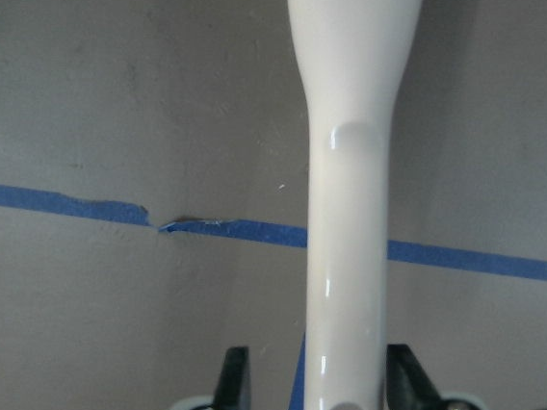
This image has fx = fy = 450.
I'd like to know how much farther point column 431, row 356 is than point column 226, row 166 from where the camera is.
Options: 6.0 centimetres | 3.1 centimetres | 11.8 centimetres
3.1 centimetres
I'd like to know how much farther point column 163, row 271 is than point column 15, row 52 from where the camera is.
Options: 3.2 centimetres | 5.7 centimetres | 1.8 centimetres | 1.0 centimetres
3.2 centimetres
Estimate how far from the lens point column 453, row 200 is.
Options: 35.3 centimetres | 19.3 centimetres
19.3 centimetres
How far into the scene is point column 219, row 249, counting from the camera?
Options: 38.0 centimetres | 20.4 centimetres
20.4 centimetres
